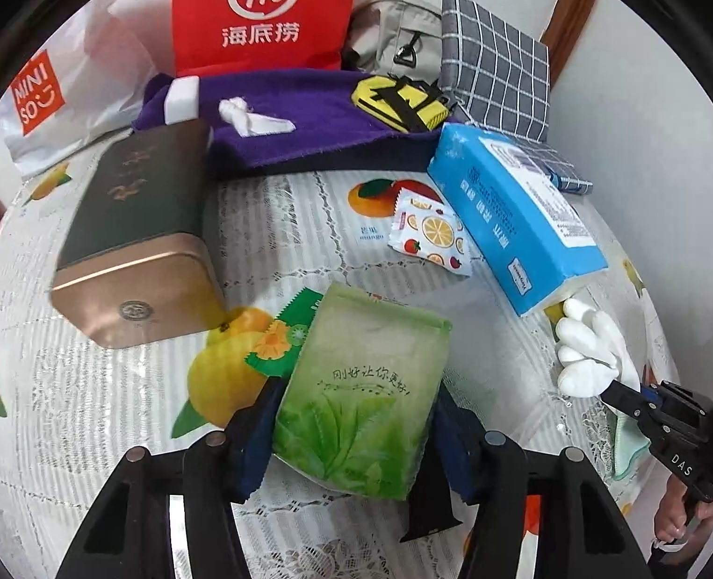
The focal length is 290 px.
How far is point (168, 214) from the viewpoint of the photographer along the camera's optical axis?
0.094 m

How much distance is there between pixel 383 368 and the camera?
10.0 centimetres

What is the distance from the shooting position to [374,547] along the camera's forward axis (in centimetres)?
9.2

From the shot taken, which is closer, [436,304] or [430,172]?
[436,304]

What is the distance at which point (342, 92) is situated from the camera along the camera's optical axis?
318 mm

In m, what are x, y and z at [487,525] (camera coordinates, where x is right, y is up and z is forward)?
(0.028, -0.049, 0.041)

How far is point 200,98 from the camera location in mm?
254

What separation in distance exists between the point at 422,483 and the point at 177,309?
0.140 metres

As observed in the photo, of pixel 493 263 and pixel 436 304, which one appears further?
pixel 493 263

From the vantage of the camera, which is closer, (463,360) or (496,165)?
(463,360)

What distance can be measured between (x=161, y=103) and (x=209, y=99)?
0.062 m

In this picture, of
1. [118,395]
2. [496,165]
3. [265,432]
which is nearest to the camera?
[265,432]

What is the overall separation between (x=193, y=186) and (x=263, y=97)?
0.266m

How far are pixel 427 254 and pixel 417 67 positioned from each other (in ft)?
1.077

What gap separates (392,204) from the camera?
8.44 inches

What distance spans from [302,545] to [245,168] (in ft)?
0.765

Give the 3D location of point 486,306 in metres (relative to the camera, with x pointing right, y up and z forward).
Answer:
(0.088, -0.010, 0.180)

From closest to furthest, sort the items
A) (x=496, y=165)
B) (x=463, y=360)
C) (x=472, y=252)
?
(x=463, y=360)
(x=496, y=165)
(x=472, y=252)

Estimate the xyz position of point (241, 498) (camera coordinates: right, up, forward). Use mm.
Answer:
(-31, -56, 57)

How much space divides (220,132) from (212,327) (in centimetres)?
20.6

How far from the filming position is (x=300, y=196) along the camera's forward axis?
0.658 feet

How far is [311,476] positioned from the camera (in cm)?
8.5

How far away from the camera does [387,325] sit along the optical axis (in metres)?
0.109
